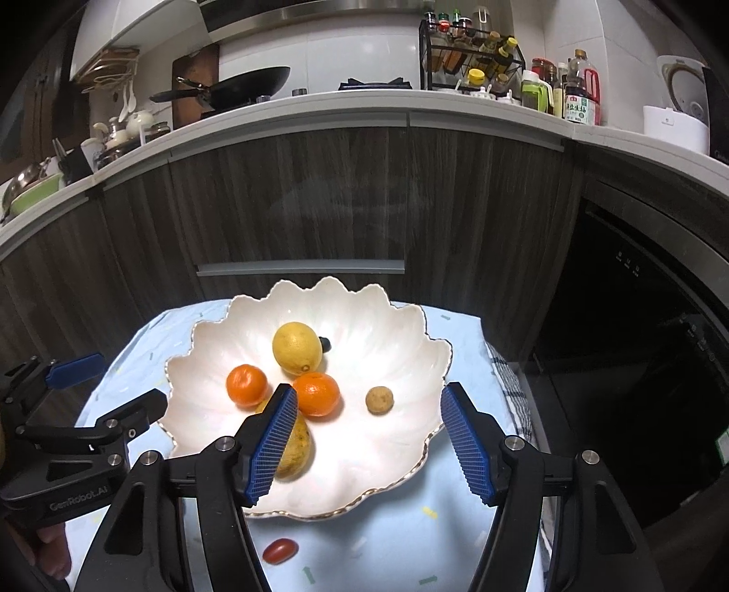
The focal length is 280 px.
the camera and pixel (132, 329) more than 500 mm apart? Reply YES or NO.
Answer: YES
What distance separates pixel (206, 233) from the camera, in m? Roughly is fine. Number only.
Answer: 0.63
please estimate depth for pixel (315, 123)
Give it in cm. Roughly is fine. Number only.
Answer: 47
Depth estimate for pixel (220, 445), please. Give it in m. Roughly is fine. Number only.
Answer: 0.07
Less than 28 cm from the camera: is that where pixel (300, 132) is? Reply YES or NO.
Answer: NO
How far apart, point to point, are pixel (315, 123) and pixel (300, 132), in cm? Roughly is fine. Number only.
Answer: 4
